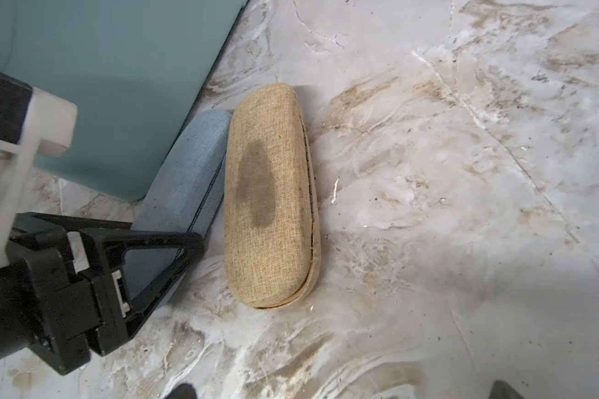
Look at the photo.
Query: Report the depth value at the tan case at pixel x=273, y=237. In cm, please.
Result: It's roughly 18.7 centimeters from the lens.
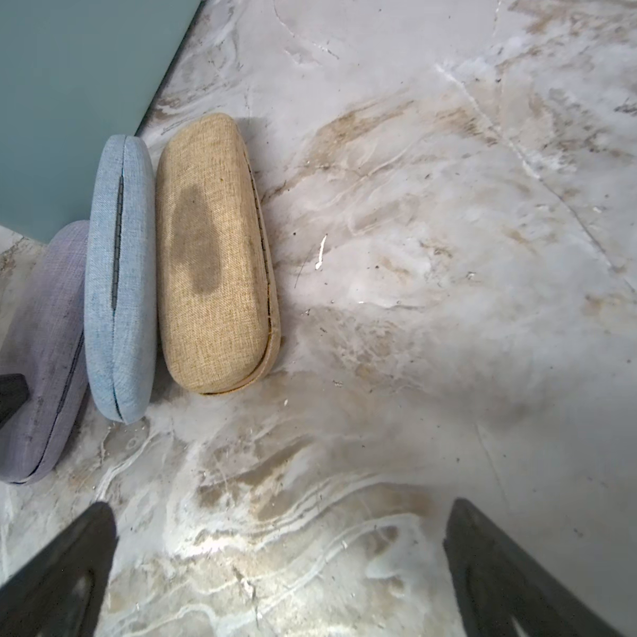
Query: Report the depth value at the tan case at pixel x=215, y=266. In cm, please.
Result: It's roughly 17.8 centimeters from the lens.
